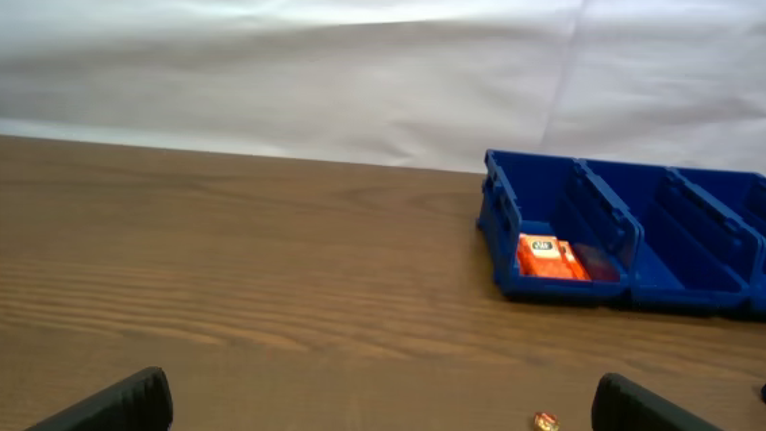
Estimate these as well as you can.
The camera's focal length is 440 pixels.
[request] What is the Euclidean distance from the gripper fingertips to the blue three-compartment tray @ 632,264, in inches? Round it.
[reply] About 13 inches.
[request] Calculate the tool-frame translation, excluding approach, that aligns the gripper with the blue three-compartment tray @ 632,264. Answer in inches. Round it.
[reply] Right by 8 inches; down by 4 inches.
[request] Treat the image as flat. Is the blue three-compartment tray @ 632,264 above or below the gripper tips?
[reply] Above.
